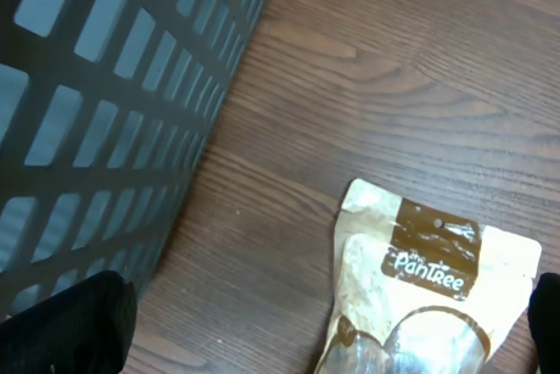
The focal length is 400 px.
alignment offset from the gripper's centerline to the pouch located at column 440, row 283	93 mm to the right / 147 mm down
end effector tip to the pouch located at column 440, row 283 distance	234 mm
